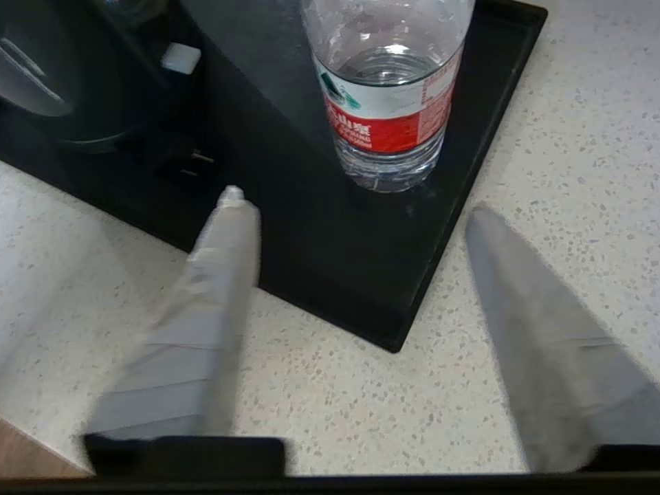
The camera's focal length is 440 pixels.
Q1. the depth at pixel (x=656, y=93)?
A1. 26 centimetres or so.

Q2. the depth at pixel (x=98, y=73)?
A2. 25 centimetres or so.

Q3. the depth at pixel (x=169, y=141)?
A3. 29 centimetres or so.

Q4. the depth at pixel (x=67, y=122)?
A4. 27 centimetres or so.

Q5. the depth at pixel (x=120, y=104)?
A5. 27 centimetres or so.

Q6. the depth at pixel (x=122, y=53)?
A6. 25 centimetres or so.

